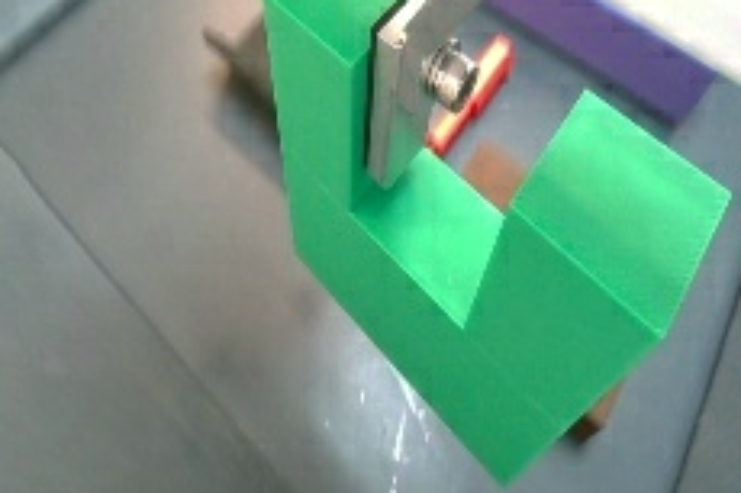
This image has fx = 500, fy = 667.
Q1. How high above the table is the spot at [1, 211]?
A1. 0.035 metres

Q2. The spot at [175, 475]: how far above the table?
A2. 0.046 metres

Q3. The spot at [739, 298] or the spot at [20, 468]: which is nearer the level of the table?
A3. The spot at [739, 298]

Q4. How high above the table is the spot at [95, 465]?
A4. 0.067 metres

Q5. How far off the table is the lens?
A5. 0.319 metres

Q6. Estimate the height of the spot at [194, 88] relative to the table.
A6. 0.000 metres

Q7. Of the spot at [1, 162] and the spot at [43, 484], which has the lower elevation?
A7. The spot at [1, 162]

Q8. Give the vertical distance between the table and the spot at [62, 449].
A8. 0.072 metres

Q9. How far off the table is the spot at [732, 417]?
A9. 0.019 metres

